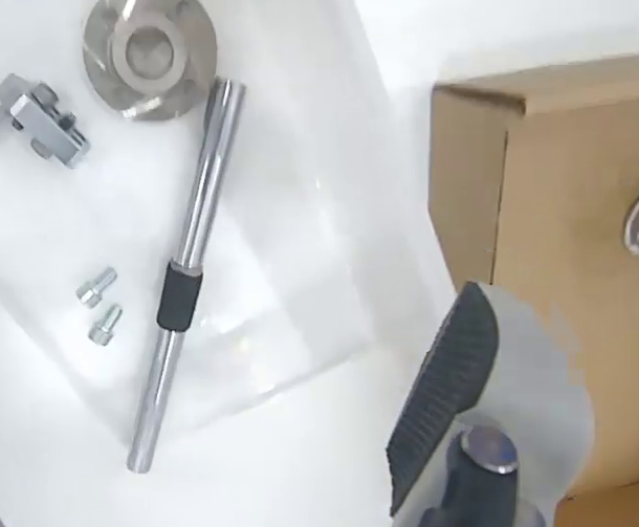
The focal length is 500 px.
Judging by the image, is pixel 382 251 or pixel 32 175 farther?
pixel 382 251

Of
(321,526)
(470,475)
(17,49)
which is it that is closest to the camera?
(470,475)

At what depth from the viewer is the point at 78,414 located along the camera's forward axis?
11.12 inches

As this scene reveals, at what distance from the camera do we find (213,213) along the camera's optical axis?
25.2cm

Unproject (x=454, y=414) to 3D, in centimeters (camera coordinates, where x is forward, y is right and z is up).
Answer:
(9.1, 2.2, -2.6)

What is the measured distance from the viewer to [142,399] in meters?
0.287

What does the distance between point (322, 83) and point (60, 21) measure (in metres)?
0.122

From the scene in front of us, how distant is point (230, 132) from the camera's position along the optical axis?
23.8cm

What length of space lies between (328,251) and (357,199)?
0.033 m

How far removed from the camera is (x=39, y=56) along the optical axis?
20.1 cm

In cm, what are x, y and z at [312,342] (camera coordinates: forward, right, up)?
(30.7, -0.6, -5.0)

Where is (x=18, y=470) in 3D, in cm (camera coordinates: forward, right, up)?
(28.6, -19.0, -13.5)

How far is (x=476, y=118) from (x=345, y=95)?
0.198 feet

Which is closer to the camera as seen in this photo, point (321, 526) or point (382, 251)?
point (382, 251)

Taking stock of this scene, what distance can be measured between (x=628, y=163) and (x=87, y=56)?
29.1 centimetres

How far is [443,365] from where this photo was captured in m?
0.104

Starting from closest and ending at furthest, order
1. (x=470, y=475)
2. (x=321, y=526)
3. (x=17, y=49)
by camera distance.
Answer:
(x=470, y=475) → (x=17, y=49) → (x=321, y=526)

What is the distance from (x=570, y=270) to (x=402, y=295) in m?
0.106

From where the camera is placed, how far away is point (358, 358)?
320 mm

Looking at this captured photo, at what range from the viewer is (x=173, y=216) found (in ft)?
0.822

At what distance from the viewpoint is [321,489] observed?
0.362 metres

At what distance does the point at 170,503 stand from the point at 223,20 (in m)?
0.303
